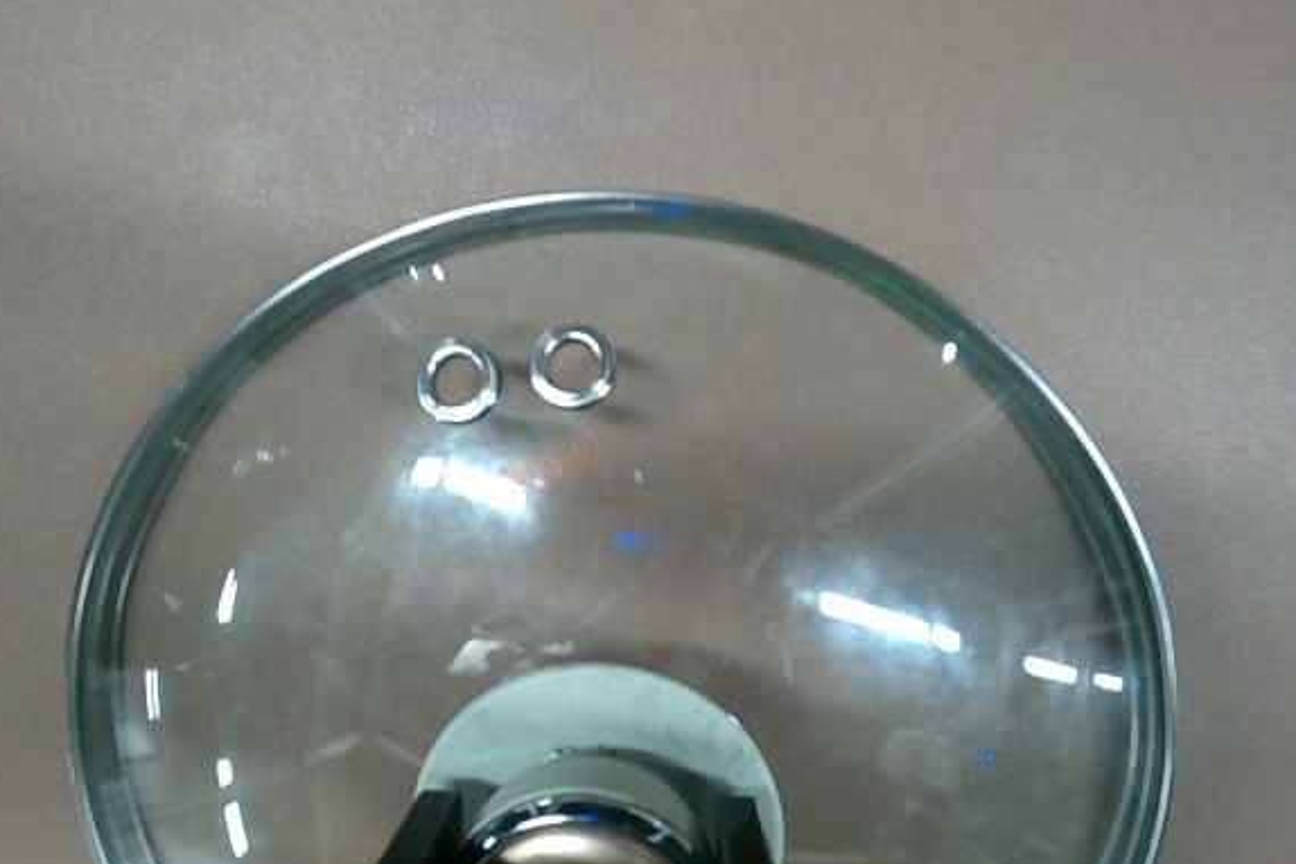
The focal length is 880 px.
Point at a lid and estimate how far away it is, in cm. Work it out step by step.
Position in the image: (682, 441)
Opposite edges: (90, 543), (1163, 614)
Span in pixels = sqrt((1163 - 90)^2 + (614 - 543)^2) = 1075 px
Actual span: about 23.7 cm
Distance from the camera = focal length * actual span / span in pixels = 880 * 23.7 / 1075 = 19.4 cm
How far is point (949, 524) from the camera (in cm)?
19.0
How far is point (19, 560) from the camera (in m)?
0.198
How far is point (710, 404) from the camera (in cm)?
18.6
